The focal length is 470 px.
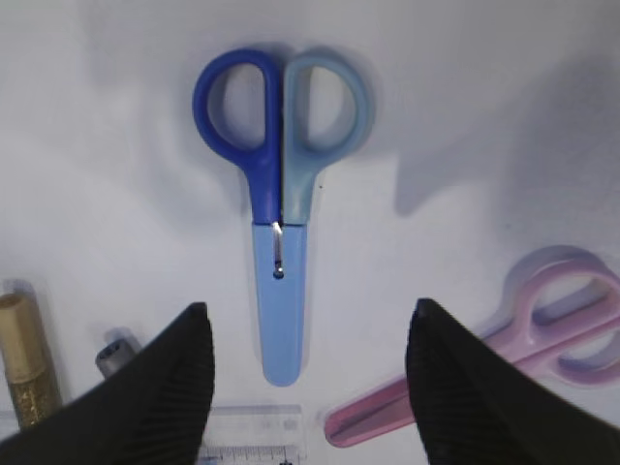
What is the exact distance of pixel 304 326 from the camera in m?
0.179

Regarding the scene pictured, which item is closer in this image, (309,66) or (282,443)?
(309,66)

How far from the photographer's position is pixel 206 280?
17.4 centimetres

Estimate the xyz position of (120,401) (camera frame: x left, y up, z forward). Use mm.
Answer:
(30, -30, 76)

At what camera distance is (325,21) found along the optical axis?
0.138 meters

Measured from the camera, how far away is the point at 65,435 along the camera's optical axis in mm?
66

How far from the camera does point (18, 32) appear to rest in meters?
0.146

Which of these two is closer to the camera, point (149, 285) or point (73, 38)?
point (73, 38)

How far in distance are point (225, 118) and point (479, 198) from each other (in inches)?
3.35

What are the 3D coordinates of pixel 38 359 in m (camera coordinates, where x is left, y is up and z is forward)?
(0.106, -0.057, 0.186)

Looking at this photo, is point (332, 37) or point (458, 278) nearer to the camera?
point (332, 37)

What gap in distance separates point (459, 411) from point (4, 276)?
0.560 ft

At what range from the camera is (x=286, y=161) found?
148 mm

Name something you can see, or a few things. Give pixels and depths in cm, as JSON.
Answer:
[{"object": "blue scissors", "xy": [279, 194], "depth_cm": 15.3}]

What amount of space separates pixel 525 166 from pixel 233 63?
95 mm

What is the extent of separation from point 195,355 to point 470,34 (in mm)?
113

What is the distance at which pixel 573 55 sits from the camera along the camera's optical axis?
5.38 inches

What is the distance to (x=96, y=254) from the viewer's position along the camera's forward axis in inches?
6.82
